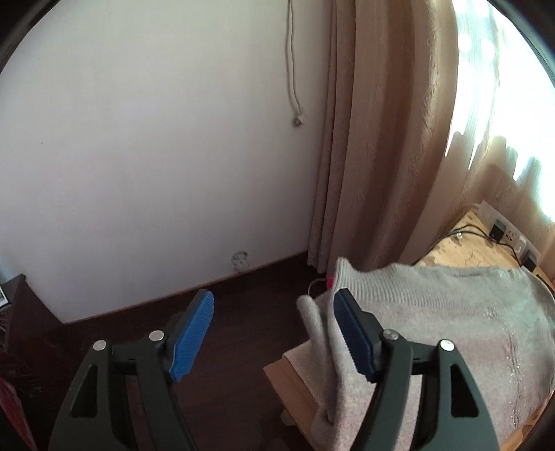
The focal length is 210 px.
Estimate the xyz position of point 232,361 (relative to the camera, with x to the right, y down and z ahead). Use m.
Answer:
(-0.170, 0.523, 0.760)

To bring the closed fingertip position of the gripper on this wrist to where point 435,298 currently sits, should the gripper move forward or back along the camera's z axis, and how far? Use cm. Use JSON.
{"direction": "forward", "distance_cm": 3.9}

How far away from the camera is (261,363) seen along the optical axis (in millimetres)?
758

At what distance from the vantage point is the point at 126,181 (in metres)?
0.565

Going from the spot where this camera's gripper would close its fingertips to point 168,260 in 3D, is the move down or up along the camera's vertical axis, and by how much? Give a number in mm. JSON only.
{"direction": "down", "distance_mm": 73}

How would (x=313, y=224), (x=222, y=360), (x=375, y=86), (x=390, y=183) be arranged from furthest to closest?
(x=313, y=224) → (x=222, y=360) → (x=390, y=183) → (x=375, y=86)

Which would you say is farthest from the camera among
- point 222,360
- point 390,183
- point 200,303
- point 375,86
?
point 222,360

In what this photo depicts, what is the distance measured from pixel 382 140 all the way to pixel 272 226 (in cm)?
58.8

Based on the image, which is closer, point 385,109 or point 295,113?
point 385,109

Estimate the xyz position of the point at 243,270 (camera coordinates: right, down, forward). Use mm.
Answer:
(-148, 173, 1039)

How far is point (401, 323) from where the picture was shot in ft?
0.507

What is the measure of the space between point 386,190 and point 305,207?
0.386 metres

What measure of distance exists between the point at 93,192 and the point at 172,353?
0.752m

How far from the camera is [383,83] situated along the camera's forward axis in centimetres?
48.4

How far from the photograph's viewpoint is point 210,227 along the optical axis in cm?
81.9

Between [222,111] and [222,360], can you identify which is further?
[222,360]

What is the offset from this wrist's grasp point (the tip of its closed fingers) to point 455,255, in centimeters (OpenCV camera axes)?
(30.7, 0.0, 12.8)

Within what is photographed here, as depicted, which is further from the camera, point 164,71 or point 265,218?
point 265,218

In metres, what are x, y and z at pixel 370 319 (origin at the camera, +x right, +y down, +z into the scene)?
(0.044, 0.038, 0.083)

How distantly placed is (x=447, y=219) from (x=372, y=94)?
451 mm

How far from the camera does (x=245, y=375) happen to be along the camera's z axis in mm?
712

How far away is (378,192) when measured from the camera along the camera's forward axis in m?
0.725

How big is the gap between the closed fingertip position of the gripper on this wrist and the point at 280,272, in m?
1.034

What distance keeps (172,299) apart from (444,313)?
3.526ft

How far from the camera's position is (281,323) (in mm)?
910

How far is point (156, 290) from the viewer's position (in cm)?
87.2

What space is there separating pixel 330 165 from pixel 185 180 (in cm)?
56.3
